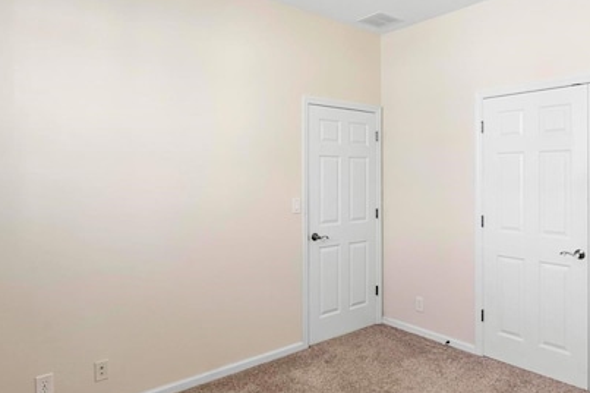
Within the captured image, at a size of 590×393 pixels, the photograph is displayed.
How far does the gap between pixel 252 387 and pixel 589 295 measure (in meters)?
2.44

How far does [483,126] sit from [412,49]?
1.11 metres

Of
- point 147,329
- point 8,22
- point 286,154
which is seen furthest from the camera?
point 286,154

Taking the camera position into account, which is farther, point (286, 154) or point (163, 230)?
point (286, 154)

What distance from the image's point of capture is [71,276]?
280 cm

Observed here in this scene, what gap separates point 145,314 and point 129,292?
19 centimetres

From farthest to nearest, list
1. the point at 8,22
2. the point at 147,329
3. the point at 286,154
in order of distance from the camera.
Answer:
the point at 286,154 > the point at 147,329 > the point at 8,22

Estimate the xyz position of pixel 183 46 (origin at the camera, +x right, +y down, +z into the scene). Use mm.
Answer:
(-772, -1065, 3162)

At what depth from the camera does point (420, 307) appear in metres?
4.02

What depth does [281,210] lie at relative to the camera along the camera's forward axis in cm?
370

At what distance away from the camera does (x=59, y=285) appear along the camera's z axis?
276cm

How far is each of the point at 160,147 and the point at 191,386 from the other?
170cm

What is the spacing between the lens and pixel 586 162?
2.82 m

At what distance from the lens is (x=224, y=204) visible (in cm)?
338

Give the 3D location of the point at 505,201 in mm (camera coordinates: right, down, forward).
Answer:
(1681, 41, 3314)

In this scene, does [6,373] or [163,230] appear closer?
[6,373]

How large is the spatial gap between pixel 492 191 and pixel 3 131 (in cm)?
331

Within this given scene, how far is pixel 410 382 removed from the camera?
3.13m

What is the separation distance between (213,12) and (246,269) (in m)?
1.96

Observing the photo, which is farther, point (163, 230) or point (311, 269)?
point (311, 269)

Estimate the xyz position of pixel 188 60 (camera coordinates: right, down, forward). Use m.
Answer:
(-0.75, -0.97, 3.19)

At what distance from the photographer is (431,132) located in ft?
12.7

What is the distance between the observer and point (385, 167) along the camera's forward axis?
4.35m
